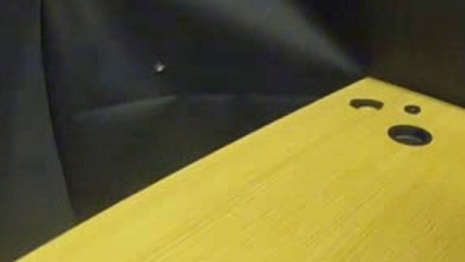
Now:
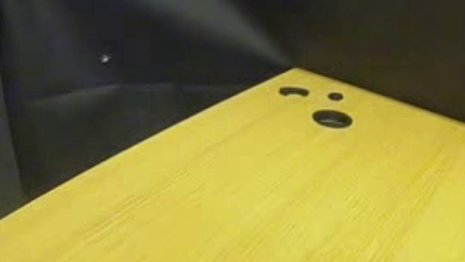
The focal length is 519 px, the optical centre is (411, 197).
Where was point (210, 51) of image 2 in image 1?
[275, 59]
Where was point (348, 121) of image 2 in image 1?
[427, 137]
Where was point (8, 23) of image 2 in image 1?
[52, 30]
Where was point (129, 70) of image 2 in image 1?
[186, 80]
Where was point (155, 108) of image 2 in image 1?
[216, 121]
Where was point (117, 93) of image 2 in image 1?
[174, 105]
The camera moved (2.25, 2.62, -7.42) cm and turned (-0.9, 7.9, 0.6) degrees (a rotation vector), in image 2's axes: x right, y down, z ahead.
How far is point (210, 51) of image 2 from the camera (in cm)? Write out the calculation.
Match in image 1: (275, 59)
Lens distortion: too large to triangulate
Depth ~ 72.2 cm
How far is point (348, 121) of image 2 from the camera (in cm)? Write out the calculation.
Match in image 1: (427, 137)
Lens distortion: too large to triangulate
Depth ~ 70.3 cm
